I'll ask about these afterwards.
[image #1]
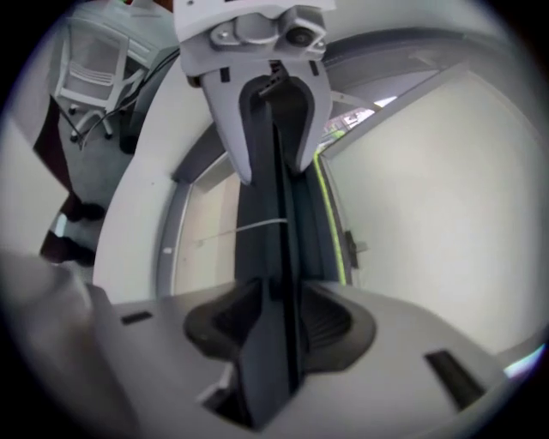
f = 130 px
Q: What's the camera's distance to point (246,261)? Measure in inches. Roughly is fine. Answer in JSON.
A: {"answer_in": 6}
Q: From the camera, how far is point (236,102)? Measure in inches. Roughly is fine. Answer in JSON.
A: {"answer_in": 3}
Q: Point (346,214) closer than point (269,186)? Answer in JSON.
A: {"answer": false}
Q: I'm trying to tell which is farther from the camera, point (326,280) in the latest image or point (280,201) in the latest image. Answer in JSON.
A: {"answer": "point (280,201) in the latest image"}
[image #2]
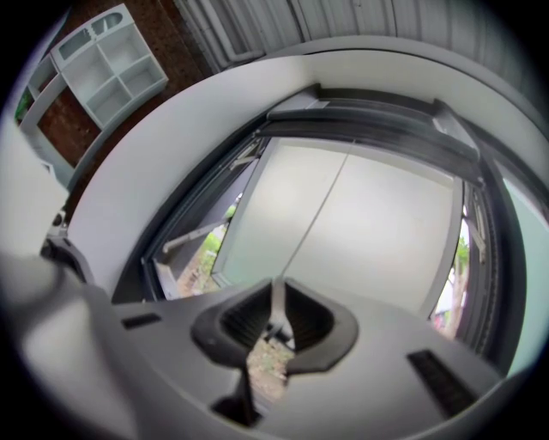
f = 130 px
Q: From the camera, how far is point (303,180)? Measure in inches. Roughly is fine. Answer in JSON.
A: {"answer_in": 20}
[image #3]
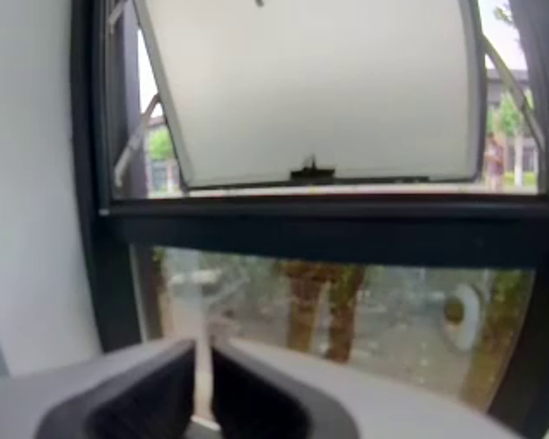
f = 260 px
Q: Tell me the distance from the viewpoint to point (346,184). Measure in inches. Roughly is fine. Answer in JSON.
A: {"answer_in": 26}
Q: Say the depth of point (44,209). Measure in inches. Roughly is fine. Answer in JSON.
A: {"answer_in": 16}
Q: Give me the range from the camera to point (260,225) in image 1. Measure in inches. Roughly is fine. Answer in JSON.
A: {"answer_in": 6}
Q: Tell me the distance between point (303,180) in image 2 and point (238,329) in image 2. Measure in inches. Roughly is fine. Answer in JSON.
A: {"answer_in": 20}
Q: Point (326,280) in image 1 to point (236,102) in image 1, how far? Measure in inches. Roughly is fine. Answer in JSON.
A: {"answer_in": 6}
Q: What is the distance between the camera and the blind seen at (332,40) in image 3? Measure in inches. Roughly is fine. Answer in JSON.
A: {"answer_in": 21}
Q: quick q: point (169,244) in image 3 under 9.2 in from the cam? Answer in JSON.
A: {"answer": false}
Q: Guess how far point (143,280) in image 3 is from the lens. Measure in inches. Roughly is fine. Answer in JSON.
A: {"answer_in": 27}
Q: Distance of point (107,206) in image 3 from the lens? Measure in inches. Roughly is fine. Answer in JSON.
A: {"answer_in": 20}
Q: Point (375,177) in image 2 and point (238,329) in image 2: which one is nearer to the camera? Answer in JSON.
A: {"answer": "point (238,329) in image 2"}
